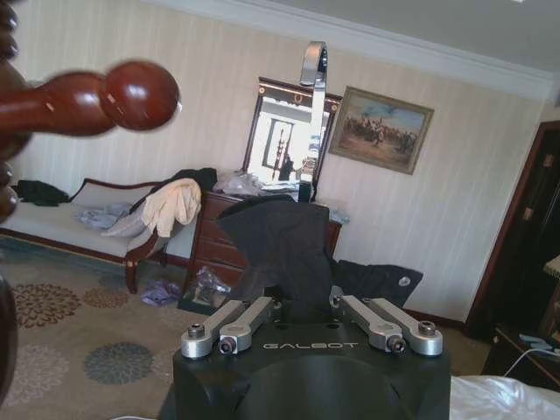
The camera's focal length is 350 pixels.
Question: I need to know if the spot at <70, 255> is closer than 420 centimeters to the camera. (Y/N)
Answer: Y.

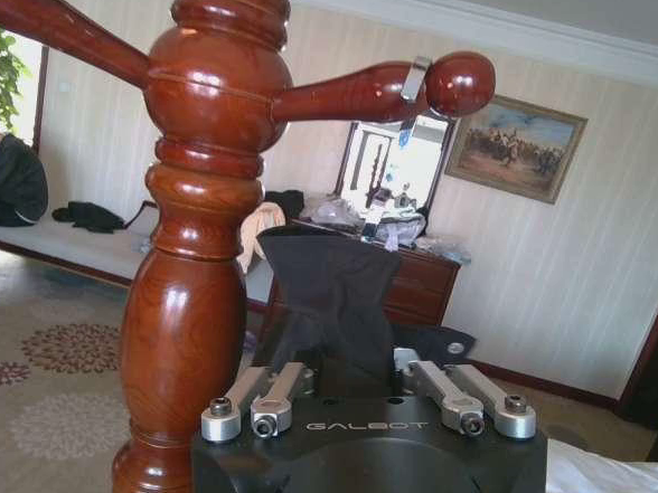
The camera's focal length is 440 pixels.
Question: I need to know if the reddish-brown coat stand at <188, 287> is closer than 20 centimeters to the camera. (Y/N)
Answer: N.

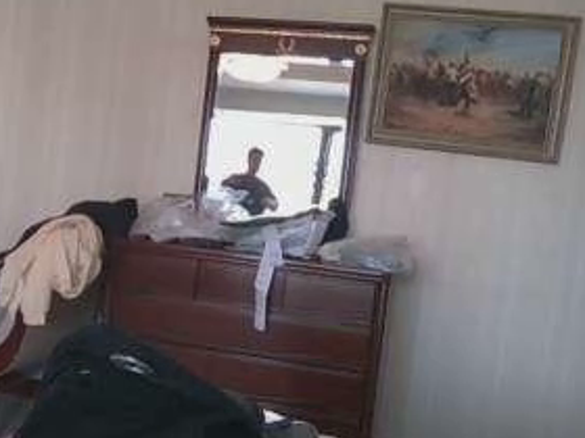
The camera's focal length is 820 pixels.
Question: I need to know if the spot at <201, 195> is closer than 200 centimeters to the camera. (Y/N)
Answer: N.

